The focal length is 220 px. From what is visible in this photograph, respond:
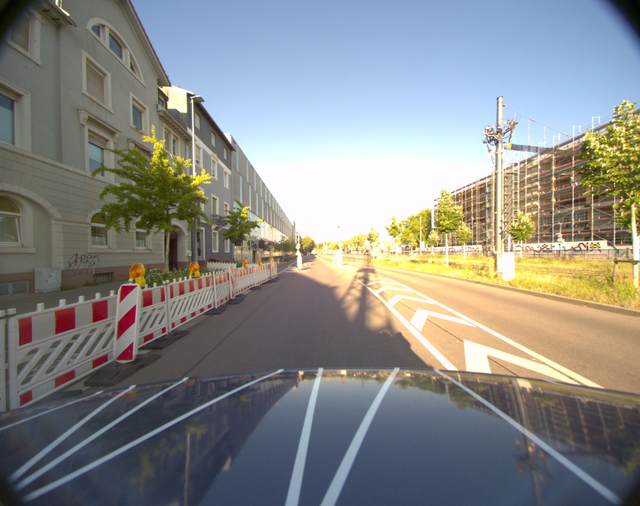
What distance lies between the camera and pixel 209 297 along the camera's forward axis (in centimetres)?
599

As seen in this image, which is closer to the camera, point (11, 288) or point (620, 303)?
point (620, 303)

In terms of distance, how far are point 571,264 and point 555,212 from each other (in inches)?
1148

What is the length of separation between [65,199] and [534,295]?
18042 mm

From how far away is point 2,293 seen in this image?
758cm

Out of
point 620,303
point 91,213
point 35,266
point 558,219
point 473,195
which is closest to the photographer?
point 620,303

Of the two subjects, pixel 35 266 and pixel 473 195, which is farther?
pixel 473 195

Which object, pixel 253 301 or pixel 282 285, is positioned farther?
pixel 282 285

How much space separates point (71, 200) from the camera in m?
9.67

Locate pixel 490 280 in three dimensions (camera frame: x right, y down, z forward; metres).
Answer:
(7.60, 1.13, 10.08)

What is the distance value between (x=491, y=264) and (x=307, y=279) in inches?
389

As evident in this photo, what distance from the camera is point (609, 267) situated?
8121mm

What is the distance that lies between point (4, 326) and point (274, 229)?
192 feet

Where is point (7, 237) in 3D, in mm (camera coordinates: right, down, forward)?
(-11422, -671, 8191)

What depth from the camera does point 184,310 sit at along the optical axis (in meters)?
4.85

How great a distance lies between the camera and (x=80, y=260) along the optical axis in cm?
1001

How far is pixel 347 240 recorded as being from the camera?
218 feet

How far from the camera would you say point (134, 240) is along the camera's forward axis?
13.0m

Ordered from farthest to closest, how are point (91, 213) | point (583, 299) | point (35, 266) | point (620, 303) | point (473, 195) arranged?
point (473, 195) > point (91, 213) > point (35, 266) > point (583, 299) > point (620, 303)

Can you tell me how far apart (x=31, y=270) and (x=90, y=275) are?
2.05 meters

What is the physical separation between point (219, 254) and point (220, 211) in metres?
4.92

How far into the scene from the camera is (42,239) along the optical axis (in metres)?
8.71

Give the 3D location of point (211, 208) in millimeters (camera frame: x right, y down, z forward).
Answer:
(-11203, -4752, 23006)
